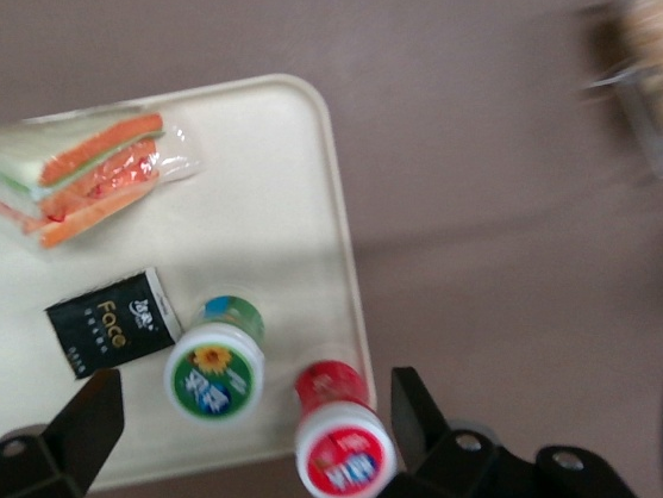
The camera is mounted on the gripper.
How far the fingers are from the small white green-lidded gum bottle seen at [214, 367]?
1. 72 mm
2. 113 mm
2
need to line the fingers up with the red-lidded bottle seen at [344, 447], which way, left or right?
1. right
2. left
1
How much does the wrist need to advance for the fingertips to be even with the red-lidded bottle seen at [344, 447]?
1. 89 mm
2. 180 mm
1
